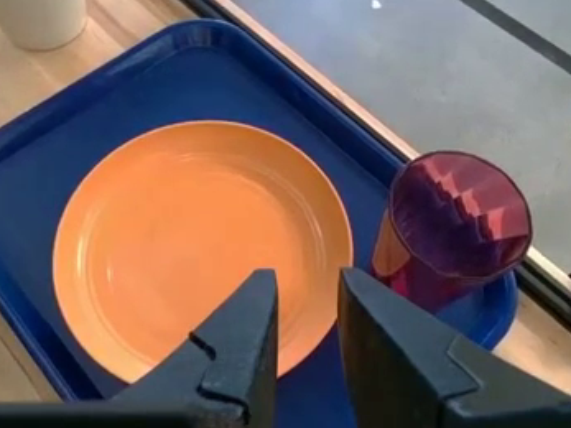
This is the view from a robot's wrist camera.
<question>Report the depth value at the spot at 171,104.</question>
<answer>0.555 m</answer>
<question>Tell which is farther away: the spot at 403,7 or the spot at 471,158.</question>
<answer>the spot at 403,7</answer>
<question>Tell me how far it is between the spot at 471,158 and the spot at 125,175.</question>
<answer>0.301 m</answer>
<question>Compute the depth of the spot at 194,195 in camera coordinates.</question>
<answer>0.498 m</answer>
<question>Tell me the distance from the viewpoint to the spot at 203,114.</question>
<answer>0.552 m</answer>
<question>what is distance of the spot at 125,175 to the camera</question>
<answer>0.487 m</answer>
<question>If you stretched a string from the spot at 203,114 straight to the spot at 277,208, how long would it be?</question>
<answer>0.137 m</answer>
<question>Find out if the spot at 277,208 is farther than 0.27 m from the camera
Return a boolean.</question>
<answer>true</answer>
